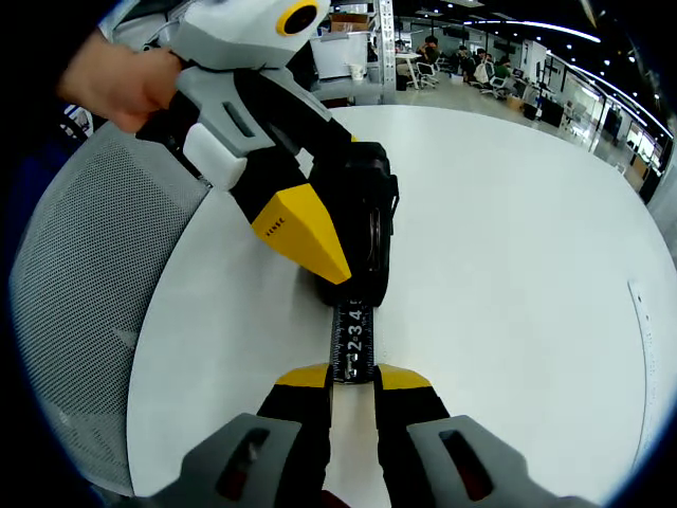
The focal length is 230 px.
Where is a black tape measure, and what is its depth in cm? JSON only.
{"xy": [353, 316], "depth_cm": 12.3}
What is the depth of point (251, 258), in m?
0.184
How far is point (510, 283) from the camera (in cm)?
14.2
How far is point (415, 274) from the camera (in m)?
0.158
